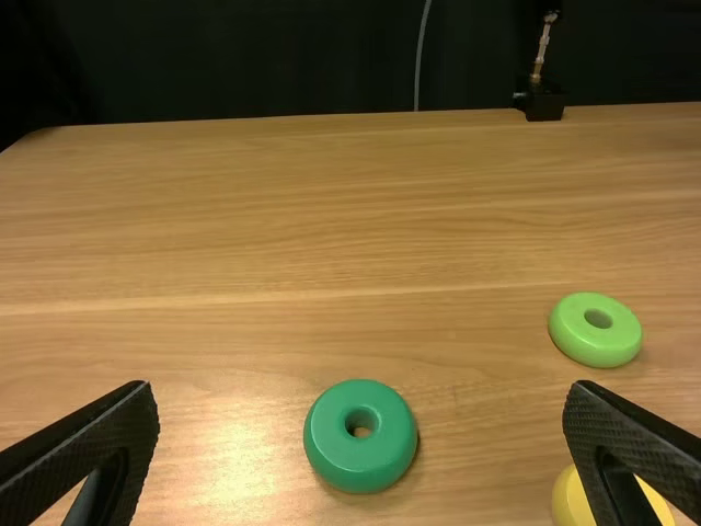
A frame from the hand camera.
Find the depth of the point at (388, 406).
8.7 inches.
Find the depth of the point at (140, 483).
3.0 inches.
Find the depth of the point at (60, 387).
10.1 inches.
Find the depth of the point at (41, 54).
22.3 inches.
Find the depth of the point at (400, 237).
14.4 inches.
Find the depth of the point at (31, 250).
14.3 inches.
Report the point-to-point distance between the point at (388, 406) and the point at (60, 387).
It's about 7.8 inches.
